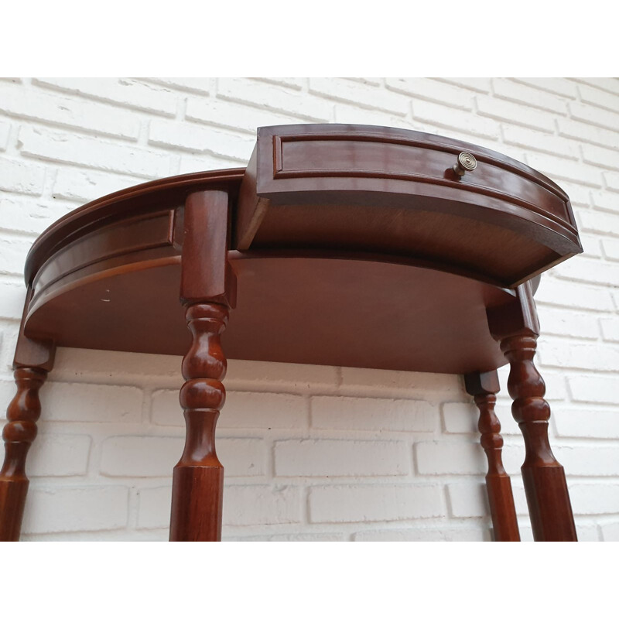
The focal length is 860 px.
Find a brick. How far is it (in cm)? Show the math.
Location: (170, 453)
Endpoints: (102, 455), (265, 458)
Span in pixels = sqrt((265 - 102)**2 + (458 - 455)**2) = 163 px
Actual span ~ 23.3 cm
Depth = focal length * actual span / span in pixels = 860 * 23.3 / 163 = 122.9 cm
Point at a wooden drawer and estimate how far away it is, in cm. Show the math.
Location: (403, 202)
Endpoints: (245, 177), (576, 233)
Span in pixels = sqrt((576 - 245)**2 + (233 - 177)**2) = 336 px
Actual span ~ 35.9 cm
Depth = focal length * actual span / span in pixels = 860 * 35.9 / 336 = 91.9 cm
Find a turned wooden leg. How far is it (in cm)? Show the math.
Location: (203, 367)
Endpoints: (197, 541), (210, 191)
Span in pixels = sqrt((210 - 197)**2 + (541 - 191)**2) = 350 px
Actual span ~ 36.1 cm
Depth = focal length * actual span / span in pixels = 860 * 36.1 / 350 = 88.7 cm
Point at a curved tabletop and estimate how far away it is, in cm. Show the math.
Location: (314, 253)
Endpoints: (28, 280), (573, 230)
Span in pixels = sqrt((573 - 28)**2 + (280 - 230)**2) = 547 px
Actual span ~ 62.5 cm
Depth = focal length * actual span / span in pixels = 860 * 62.5 / 547 = 98.3 cm
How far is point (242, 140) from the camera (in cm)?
150.6
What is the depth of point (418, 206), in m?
0.900
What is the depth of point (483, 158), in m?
0.933
